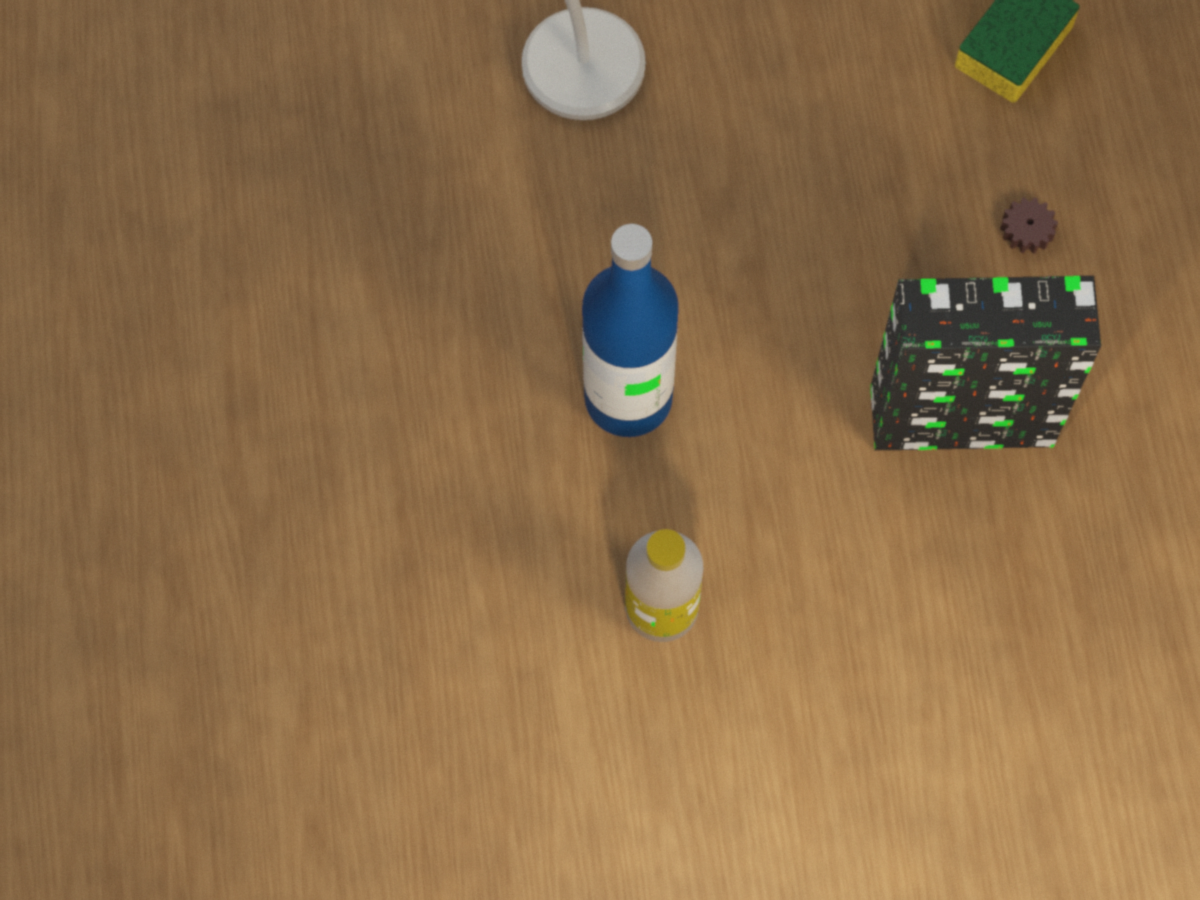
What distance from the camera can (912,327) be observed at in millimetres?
1875

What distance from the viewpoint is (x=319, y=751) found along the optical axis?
1.980 m

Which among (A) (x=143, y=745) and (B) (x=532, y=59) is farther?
(B) (x=532, y=59)

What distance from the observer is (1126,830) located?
1955 mm

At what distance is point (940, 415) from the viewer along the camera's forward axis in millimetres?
1998

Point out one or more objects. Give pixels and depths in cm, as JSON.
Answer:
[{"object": "box", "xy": [983, 361], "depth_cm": 189.4}]

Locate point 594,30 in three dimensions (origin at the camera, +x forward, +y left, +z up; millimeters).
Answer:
(2199, 5, 378)

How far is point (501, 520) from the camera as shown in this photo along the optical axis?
2050mm

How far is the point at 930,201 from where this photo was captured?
2156 millimetres

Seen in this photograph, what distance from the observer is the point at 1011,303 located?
188.2 cm

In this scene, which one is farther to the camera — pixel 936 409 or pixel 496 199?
pixel 496 199

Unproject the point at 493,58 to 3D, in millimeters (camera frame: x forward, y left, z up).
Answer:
(2209, 96, 355)

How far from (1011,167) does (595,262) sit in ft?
1.250

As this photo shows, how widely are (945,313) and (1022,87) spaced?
383mm

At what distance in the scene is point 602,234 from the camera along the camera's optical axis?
214.6 centimetres

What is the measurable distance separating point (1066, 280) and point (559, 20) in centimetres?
56.8

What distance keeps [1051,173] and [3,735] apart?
1023 millimetres
